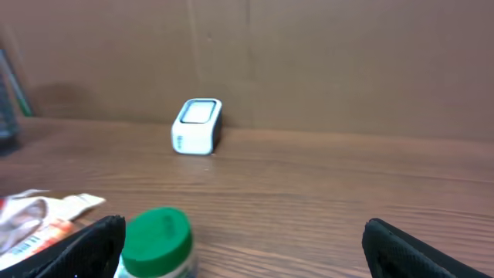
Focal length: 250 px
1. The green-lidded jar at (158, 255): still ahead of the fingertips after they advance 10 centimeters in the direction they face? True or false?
False.
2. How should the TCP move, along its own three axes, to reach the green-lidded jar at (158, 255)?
Left: 74 millimeters; down: 109 millimeters; forward: 79 millimeters.
